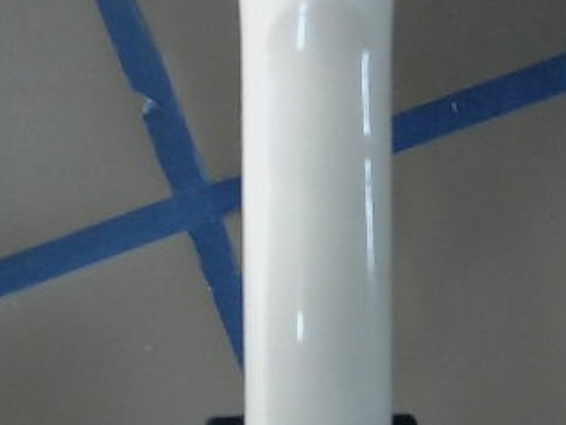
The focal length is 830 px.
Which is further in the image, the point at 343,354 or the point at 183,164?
the point at 183,164

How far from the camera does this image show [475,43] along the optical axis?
21.0cm

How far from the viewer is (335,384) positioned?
131mm

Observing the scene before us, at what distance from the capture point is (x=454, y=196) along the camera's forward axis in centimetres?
22.2

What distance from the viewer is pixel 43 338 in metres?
0.221

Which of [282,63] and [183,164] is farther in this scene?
[183,164]

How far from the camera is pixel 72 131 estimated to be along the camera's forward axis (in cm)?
20.5

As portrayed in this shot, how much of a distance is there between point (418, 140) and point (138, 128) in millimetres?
72

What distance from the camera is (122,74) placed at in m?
0.201

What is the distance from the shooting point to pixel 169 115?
0.206 metres

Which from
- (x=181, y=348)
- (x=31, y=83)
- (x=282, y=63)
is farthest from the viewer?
(x=181, y=348)

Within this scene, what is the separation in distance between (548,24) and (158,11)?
3.89 inches

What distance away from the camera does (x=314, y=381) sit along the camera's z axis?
131 millimetres

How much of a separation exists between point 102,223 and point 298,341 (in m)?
0.097

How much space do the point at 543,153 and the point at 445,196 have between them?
0.093 ft

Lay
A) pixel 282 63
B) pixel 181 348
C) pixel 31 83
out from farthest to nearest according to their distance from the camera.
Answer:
pixel 181 348, pixel 31 83, pixel 282 63

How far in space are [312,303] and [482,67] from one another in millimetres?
108

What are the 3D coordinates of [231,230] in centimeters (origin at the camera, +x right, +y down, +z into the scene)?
(-1.3, 0.5, 21.8)

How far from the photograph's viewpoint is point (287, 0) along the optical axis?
12.6 cm

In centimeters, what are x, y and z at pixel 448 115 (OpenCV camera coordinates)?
(4.3, -2.5, 21.5)

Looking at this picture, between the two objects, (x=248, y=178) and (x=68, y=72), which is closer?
(x=248, y=178)

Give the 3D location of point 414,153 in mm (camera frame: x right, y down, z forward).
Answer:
(34, -16, 217)

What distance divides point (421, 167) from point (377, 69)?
0.306 feet
